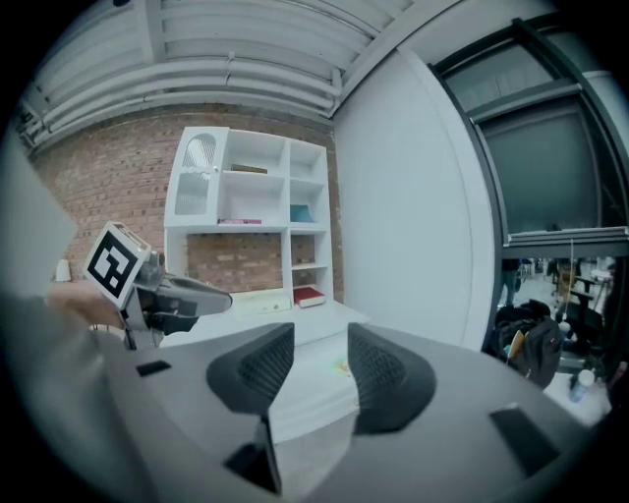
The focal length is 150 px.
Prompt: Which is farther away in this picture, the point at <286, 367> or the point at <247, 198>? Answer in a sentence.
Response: Between the point at <247, 198> and the point at <286, 367>, the one that lies farther from the camera is the point at <247, 198>.

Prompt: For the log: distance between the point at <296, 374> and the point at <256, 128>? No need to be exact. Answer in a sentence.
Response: Going straight from the point at <296, 374> to the point at <256, 128> covers 181 cm.

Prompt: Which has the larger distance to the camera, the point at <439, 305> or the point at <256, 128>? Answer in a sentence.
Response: Measured from the camera, the farther of the point at <439, 305> and the point at <256, 128> is the point at <256, 128>.

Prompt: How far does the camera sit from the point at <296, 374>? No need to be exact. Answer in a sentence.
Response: Relative to the camera, the point at <296, 374> sits at a depth of 48 cm.

